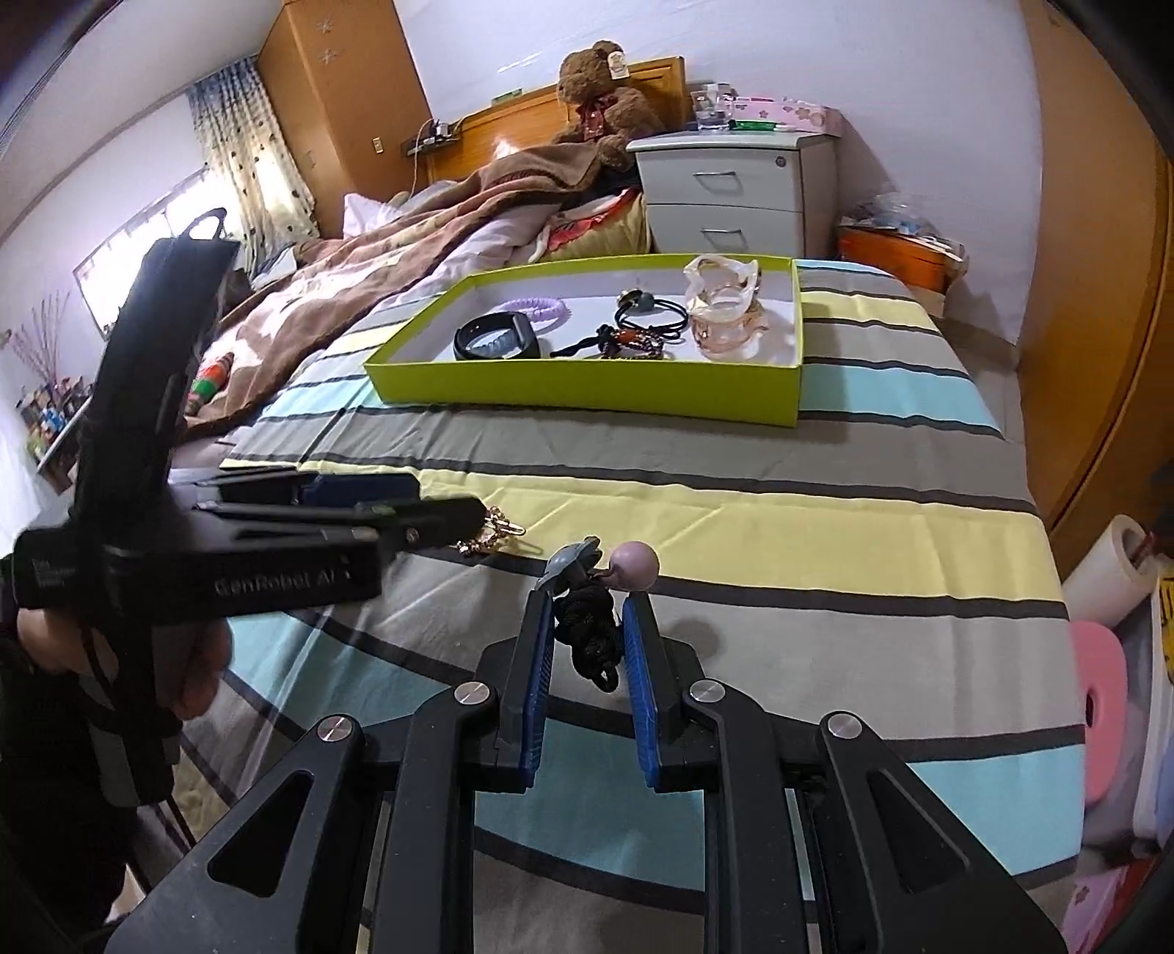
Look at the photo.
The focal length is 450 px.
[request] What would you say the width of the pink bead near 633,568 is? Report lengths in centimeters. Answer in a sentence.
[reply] The estimated width of the pink bead near 633,568 is 1.4 cm.
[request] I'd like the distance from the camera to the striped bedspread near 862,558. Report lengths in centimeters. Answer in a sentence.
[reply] Looking through the camera, the striped bedspread near 862,558 is about 14.4 cm away.
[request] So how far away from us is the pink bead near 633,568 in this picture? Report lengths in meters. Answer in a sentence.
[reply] The z-distance from the camera to the pink bead near 633,568 is 0.125 m.
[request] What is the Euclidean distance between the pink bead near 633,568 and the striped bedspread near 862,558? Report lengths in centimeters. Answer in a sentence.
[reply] The Euclidean distance from the pink bead near 633,568 to the striped bedspread near 862,558 measures 9.2 cm.
